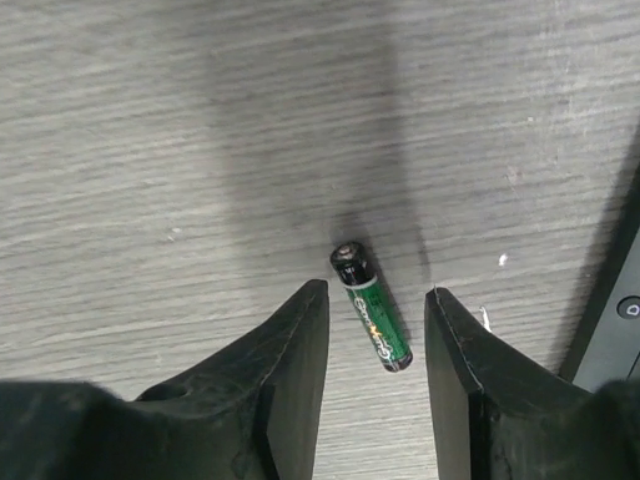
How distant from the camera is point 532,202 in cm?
14.1

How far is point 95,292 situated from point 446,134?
0.114 m

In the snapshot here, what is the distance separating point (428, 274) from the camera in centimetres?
15.6

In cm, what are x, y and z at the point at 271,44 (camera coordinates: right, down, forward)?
(-1.1, -4.6, 12.9)

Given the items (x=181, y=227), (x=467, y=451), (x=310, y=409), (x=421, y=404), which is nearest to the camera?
(x=467, y=451)

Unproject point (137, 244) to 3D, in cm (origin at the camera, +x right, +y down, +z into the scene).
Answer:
(-5.1, 0.1, 16.1)

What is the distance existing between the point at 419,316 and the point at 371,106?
0.067 metres

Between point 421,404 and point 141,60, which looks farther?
point 421,404

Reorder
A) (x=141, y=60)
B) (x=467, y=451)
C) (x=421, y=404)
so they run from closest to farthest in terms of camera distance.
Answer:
1. (x=467, y=451)
2. (x=141, y=60)
3. (x=421, y=404)

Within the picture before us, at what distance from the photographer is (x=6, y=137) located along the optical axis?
0.149 meters

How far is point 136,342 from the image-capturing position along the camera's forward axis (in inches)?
7.07

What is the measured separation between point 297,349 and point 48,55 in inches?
3.82

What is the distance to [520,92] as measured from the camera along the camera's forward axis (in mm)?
128

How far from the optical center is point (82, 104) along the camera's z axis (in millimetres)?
142

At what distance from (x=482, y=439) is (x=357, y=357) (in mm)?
116

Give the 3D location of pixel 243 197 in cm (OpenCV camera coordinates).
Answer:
(-2.0, -1.2, 15.0)

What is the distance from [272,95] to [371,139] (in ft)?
0.088

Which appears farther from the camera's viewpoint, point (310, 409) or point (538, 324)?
point (538, 324)

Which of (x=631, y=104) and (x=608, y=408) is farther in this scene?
(x=631, y=104)

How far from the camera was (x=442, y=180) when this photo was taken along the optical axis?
0.141m

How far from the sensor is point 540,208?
5.60 inches

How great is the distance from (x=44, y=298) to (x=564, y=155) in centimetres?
15.7

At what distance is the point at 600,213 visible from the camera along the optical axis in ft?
0.462
